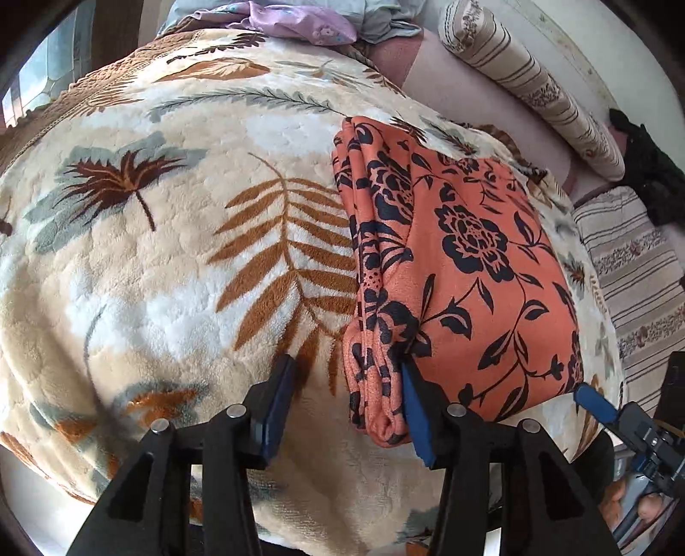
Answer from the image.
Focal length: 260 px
Please tell me the depth of pixel (537,133) as seen from the camera.
48.5 cm

Please tell me the depth of pixel (533,246) as seen from the camera.
18.5 cm

Please tell me the depth of pixel (396,383) as seen from the camera.
10.5 cm

Please tell me the depth of pixel (546,164) as seen from the camera.
54.2 cm

